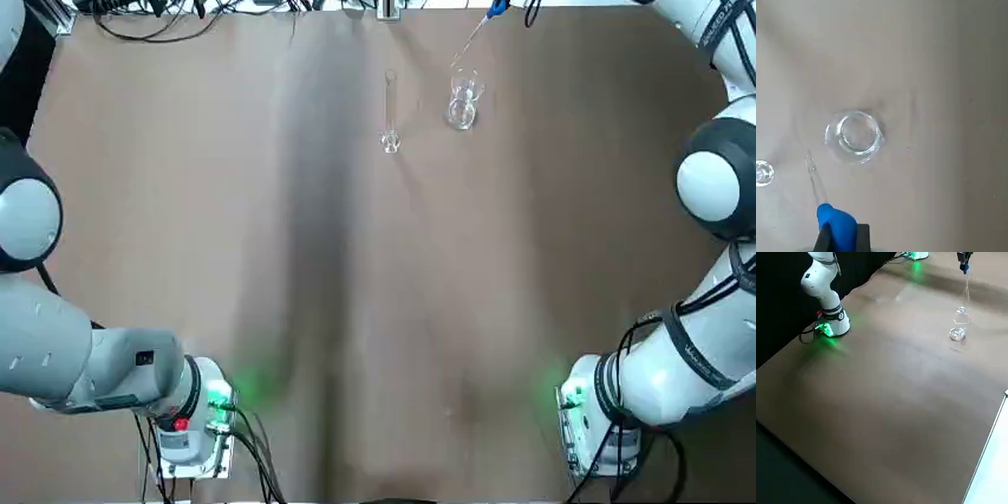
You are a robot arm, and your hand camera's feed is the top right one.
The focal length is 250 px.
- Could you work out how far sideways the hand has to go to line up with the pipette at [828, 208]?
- Laterally, the pipette at [828, 208] lies away from the gripper tips by 0.012 meters to the left.
